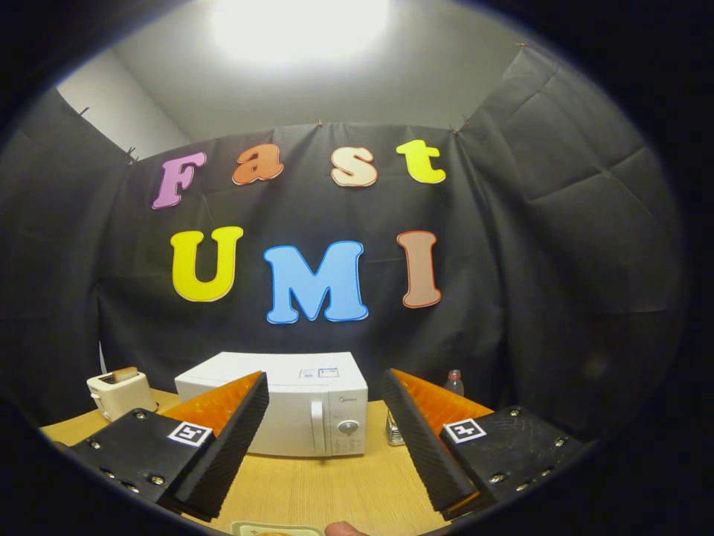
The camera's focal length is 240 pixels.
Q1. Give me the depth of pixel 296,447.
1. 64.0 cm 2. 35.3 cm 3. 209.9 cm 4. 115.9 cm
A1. 2

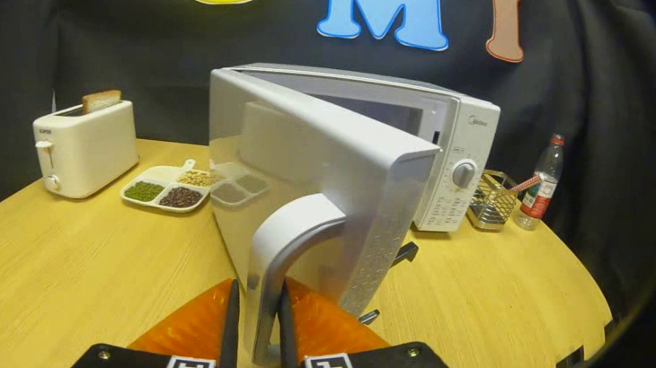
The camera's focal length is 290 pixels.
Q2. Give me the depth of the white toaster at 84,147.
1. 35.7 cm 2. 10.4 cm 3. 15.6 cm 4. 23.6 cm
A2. 1

